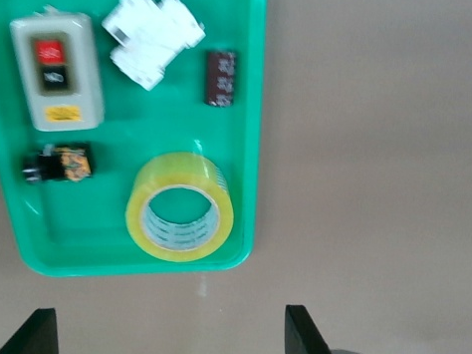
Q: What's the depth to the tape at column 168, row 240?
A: The depth of the tape at column 168, row 240 is 16.8 in.
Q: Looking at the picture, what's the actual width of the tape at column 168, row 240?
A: The width of the tape at column 168, row 240 is 4.2 in.
